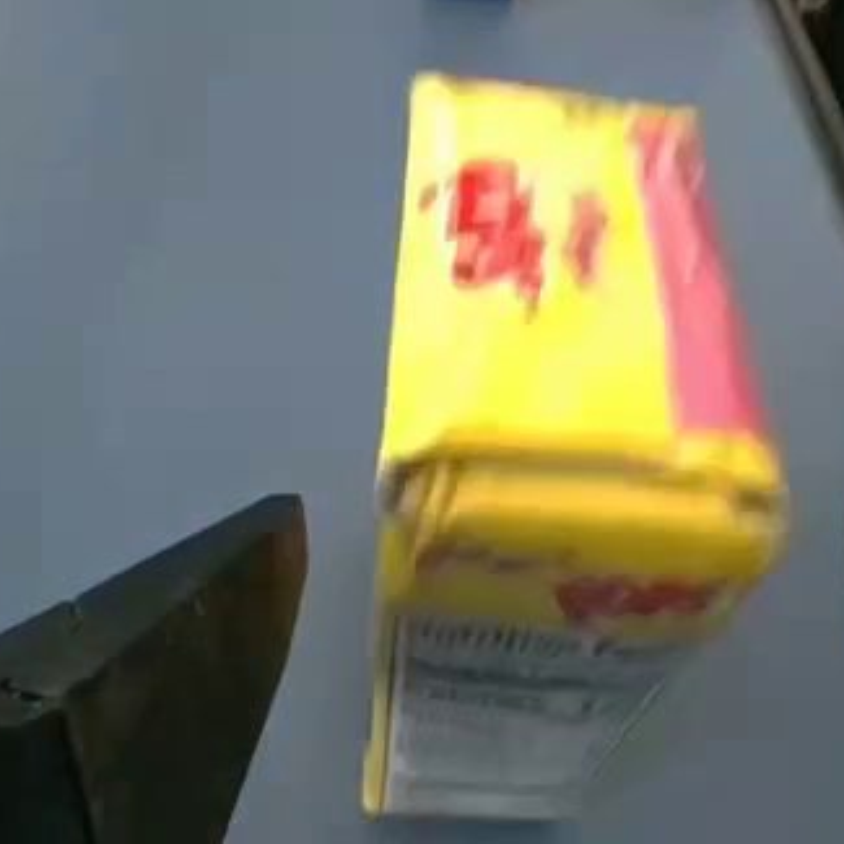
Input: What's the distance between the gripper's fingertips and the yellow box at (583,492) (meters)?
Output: Close to 0.033 m.
